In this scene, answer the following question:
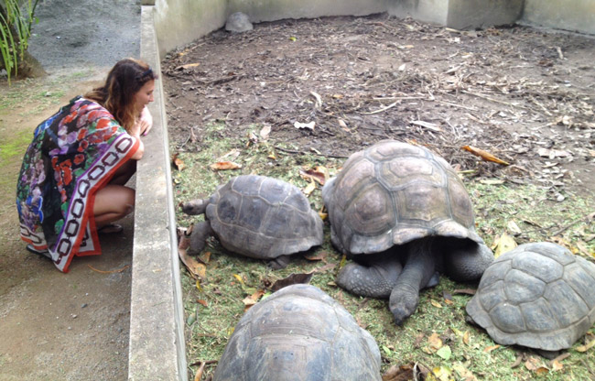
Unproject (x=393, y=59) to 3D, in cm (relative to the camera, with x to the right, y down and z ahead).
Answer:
(159, -216, 753)

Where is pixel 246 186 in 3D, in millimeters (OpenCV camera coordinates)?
(-394, -32, 3520)

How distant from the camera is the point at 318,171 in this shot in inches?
183

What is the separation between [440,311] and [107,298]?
7.35ft

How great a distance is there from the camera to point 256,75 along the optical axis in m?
7.06

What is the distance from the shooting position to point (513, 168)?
4.62m

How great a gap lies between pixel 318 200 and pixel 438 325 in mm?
1692

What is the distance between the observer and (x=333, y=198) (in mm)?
3693

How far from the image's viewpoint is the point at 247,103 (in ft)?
20.3

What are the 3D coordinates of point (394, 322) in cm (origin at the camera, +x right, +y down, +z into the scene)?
(65, 89, 304)

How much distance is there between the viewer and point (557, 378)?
2.64m

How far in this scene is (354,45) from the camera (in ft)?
27.1

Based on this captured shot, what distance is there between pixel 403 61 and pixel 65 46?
19.2 feet

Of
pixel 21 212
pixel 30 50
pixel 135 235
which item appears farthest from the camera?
pixel 30 50

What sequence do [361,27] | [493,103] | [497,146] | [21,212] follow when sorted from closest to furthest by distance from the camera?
[21,212], [497,146], [493,103], [361,27]

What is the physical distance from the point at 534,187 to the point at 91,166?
3.88m

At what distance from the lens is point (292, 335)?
1.99 m

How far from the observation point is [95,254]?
333 cm

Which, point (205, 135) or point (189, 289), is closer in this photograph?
point (189, 289)

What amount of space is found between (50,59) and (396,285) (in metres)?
6.86

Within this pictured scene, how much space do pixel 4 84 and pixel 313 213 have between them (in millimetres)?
5325

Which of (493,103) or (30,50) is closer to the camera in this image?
(493,103)
